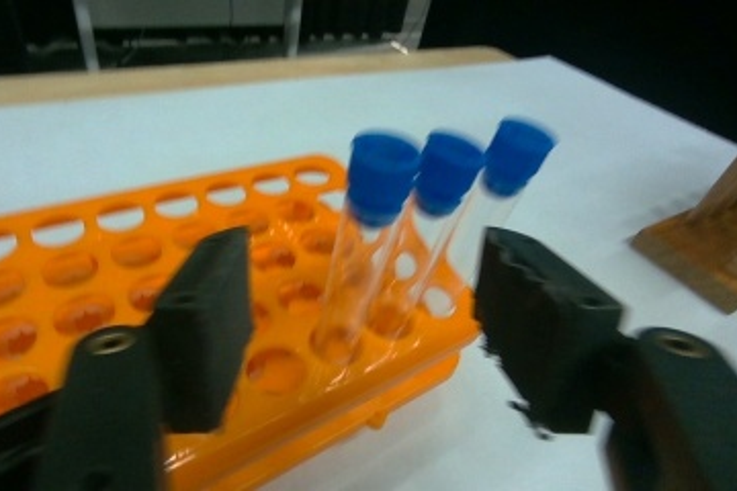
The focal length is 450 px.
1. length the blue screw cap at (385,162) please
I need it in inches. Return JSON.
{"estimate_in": 0.8}
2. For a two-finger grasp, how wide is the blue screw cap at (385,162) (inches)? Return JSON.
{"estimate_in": 0.6}
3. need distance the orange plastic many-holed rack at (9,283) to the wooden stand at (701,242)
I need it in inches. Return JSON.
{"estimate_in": 15.1}
